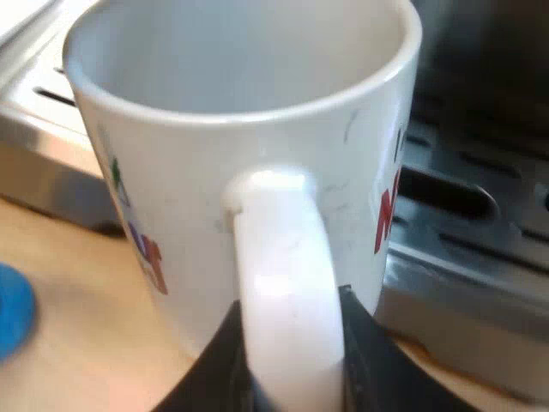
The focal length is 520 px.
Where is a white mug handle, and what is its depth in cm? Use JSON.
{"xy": [287, 292], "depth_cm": 8.7}
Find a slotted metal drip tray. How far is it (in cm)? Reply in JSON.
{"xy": [463, 223], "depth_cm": 22.2}
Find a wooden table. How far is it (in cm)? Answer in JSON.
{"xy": [77, 352], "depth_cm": 23.4}
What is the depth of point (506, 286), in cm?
20.8
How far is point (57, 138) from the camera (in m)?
0.225
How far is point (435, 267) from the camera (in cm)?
20.9
